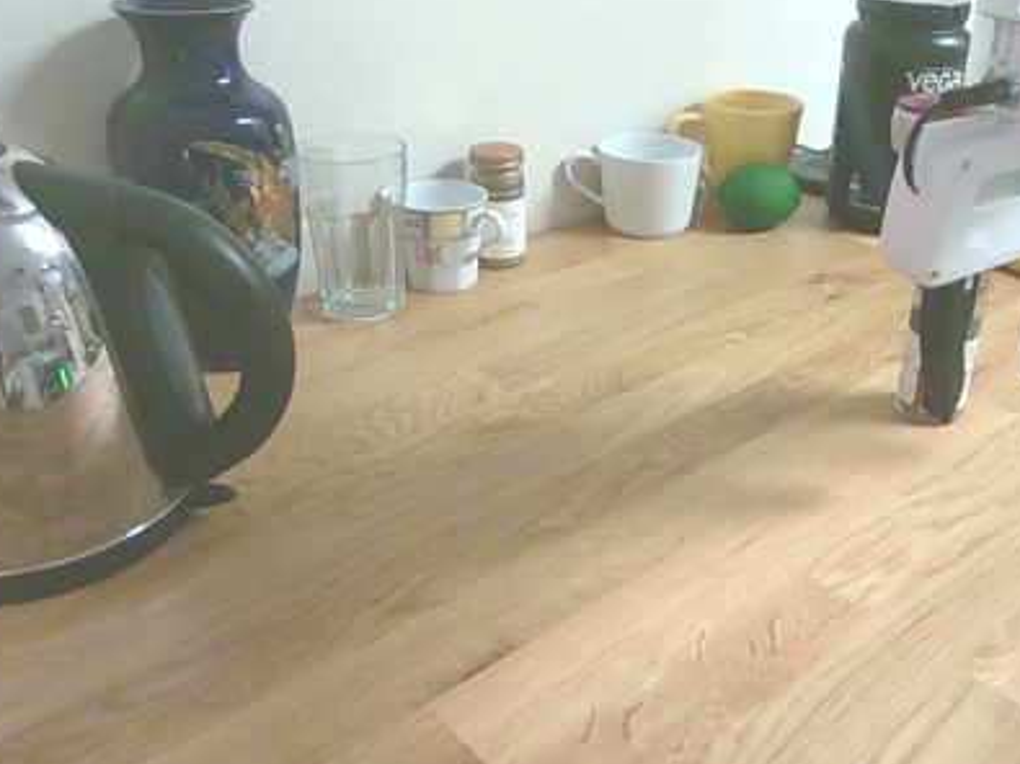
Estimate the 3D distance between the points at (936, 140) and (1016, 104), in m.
0.050
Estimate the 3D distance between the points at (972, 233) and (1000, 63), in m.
0.086
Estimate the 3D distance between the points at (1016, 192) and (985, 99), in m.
0.054
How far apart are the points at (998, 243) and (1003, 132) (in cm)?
6.2
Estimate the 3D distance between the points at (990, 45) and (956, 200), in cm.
8.2
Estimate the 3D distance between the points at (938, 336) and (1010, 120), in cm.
12.7
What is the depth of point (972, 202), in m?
0.507
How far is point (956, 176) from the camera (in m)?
0.491
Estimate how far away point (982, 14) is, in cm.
51.2
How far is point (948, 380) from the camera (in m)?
0.574
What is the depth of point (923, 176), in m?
0.494
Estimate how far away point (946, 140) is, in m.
0.488
